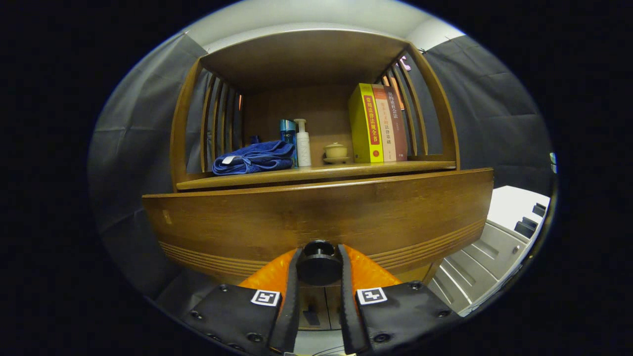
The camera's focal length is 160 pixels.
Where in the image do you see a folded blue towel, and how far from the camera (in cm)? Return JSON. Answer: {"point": [255, 157], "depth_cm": 36.1}
